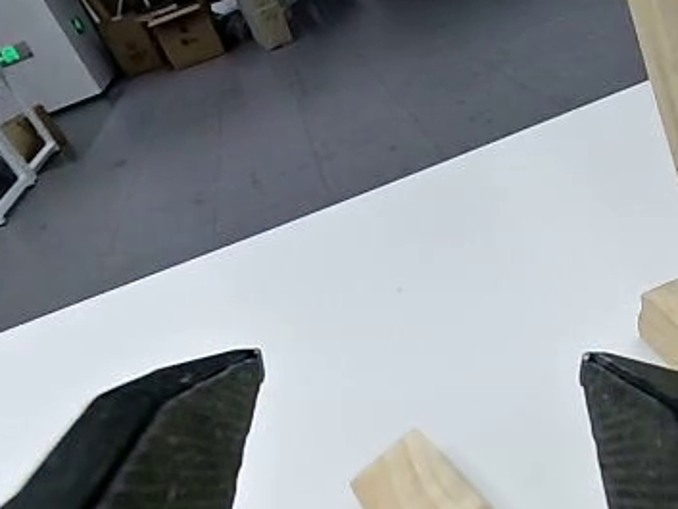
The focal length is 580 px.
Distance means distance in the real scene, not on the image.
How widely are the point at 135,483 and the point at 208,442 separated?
0.056 feet

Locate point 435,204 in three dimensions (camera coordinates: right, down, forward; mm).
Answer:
(70, -36, 427)

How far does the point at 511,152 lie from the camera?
449mm

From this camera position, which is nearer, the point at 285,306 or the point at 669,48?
the point at 669,48

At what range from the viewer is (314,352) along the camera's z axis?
0.336 meters

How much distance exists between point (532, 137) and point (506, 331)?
0.221 metres

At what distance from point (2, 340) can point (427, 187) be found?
345 mm

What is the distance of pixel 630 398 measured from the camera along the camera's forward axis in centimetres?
7.4

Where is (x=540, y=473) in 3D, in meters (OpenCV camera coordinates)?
(0.079, 0.086, 0.212)

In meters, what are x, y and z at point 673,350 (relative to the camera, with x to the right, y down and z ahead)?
(0.140, 0.039, 0.223)

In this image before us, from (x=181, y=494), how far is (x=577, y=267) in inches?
11.14

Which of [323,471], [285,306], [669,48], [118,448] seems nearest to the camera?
[118,448]

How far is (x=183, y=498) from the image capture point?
0.235 feet

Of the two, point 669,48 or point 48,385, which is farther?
point 48,385

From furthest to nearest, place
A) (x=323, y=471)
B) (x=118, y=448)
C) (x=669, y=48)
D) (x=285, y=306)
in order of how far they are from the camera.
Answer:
(x=285, y=306) > (x=323, y=471) > (x=669, y=48) > (x=118, y=448)

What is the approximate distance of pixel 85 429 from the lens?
0.070m

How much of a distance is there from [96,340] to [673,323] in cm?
37.5

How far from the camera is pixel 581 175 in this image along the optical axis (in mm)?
385

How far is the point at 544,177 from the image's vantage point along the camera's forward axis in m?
0.400

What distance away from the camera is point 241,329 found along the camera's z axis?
1.257 feet

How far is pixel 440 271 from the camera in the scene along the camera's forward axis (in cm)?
35.6

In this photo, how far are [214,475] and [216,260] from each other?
1.321 ft

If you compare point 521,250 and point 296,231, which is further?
point 296,231
